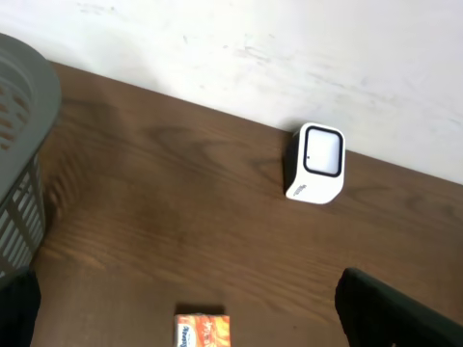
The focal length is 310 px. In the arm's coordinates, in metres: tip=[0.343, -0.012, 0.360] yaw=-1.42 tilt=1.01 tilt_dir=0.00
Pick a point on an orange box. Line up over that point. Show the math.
Orange box: pixel (204, 331)
Spot straight below the gripper: (117, 341)
Gap right in the image: about 0.107 m
Gap up in the image: about 0.012 m
Image right, in the arm's axes = (cos(yaw), sin(yaw)) = (cos(-1.42), sin(-1.42)) = (0.150, -0.989)
Image up, in the arm's axes = (-sin(yaw), cos(yaw)) = (0.989, 0.150)
Move = gap right * image right + gap up * image up = 0.107 * (0.150, -0.989) + 0.012 * (0.989, 0.150) = (0.028, -0.104) m
Target = tip + move = (0.343, -0.012) + (0.028, -0.104) = (0.371, -0.116) m
Distance to move = sqrt(0.028^2 + (-0.104)^2) = 0.108 m
Lined up already (within 0.02 m)? 0.108 >= 0.02, so no
